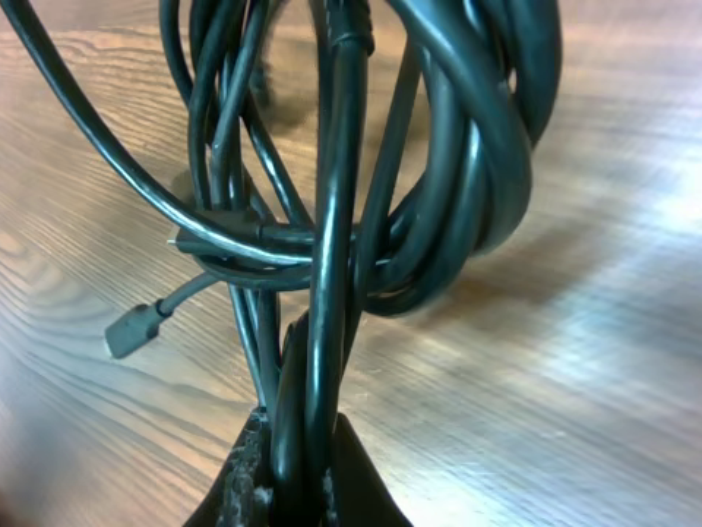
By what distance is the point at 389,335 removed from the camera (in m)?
0.17

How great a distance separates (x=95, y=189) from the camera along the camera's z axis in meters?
0.29

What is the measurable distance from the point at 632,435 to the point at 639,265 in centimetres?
4.6

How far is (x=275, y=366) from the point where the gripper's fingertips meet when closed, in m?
0.03

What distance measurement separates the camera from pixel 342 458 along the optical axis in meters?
0.07

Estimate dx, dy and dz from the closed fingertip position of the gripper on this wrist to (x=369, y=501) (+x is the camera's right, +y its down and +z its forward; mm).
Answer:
(9, -4, -34)

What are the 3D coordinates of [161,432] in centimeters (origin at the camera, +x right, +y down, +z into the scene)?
(-9.8, 8.8, 23.9)

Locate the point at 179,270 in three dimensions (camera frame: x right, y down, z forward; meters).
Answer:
(-0.089, 0.003, 0.239)

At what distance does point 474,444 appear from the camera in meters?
0.15

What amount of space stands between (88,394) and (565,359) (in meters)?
0.27

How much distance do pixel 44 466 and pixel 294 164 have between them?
0.898ft

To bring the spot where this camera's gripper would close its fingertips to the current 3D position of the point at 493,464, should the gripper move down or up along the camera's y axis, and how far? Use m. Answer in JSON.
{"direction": "down", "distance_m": 0.029}

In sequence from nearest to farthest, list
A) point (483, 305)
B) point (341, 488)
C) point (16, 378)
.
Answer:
1. point (341, 488)
2. point (483, 305)
3. point (16, 378)

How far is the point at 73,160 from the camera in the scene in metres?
0.31

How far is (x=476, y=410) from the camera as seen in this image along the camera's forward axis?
6.13 inches

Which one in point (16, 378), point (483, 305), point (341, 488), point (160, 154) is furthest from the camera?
point (16, 378)

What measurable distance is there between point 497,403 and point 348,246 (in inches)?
3.96

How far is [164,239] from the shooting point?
247 mm

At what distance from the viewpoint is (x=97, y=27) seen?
303 mm

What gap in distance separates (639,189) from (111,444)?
0.28 meters

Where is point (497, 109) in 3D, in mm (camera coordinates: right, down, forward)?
(19, -20, 64)

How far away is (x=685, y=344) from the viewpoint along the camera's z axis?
0.423 feet

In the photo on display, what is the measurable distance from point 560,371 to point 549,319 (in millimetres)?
15

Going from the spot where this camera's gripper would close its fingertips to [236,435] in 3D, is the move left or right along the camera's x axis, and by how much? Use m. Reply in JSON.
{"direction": "left", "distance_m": 0.045}

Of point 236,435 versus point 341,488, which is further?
point 236,435

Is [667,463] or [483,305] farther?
[483,305]
